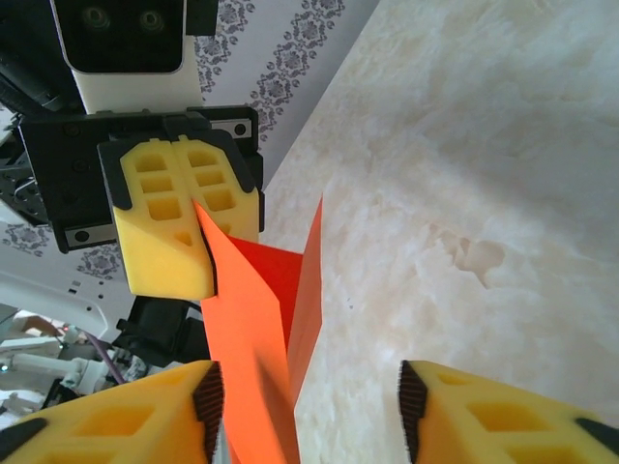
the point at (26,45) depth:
7in.
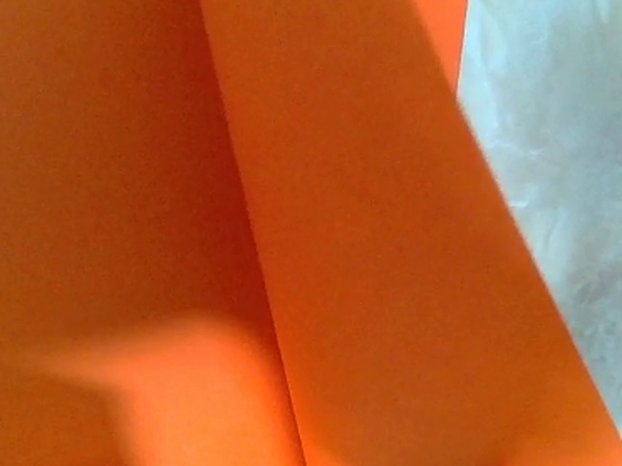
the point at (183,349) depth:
4in.
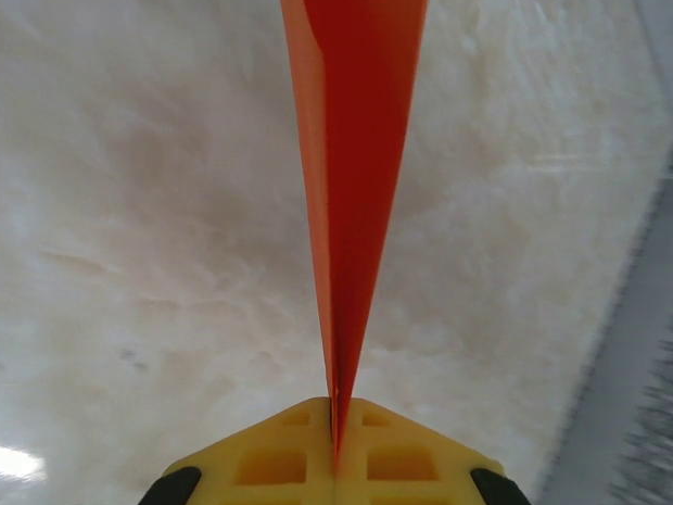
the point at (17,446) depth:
7in.
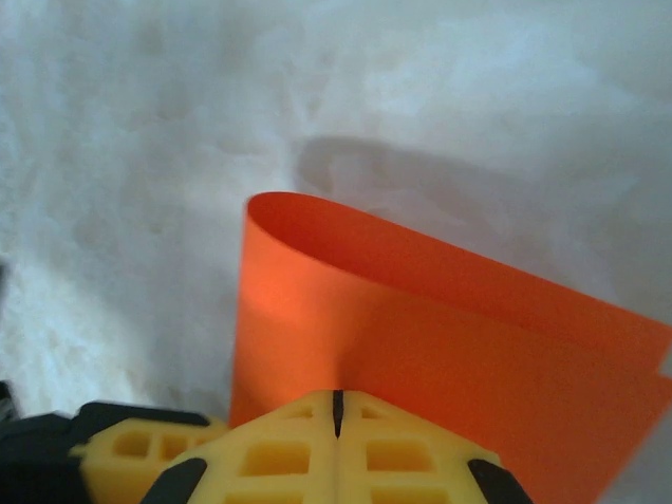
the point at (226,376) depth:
6in.
